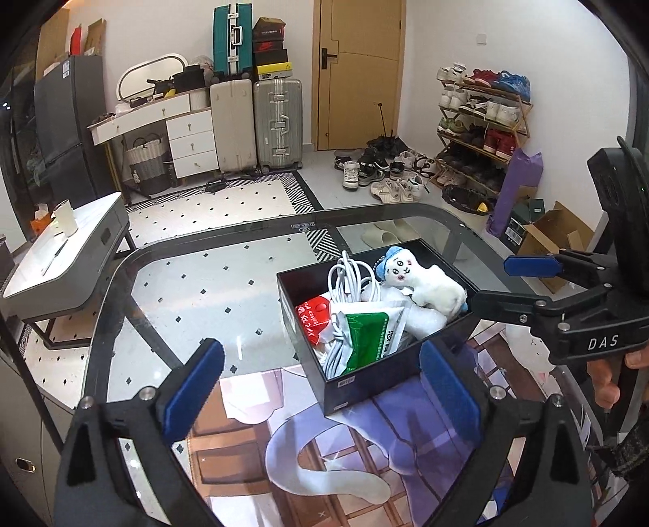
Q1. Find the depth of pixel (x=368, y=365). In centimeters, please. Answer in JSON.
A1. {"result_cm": 15.7}

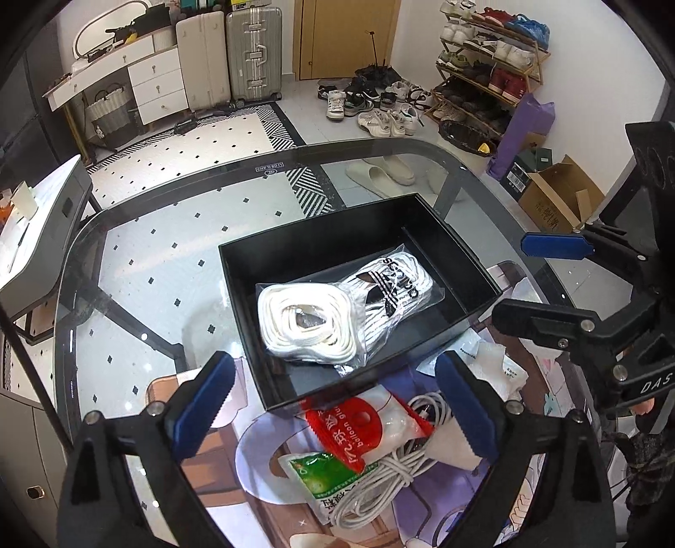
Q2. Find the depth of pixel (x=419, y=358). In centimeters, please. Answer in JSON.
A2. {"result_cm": 20.5}

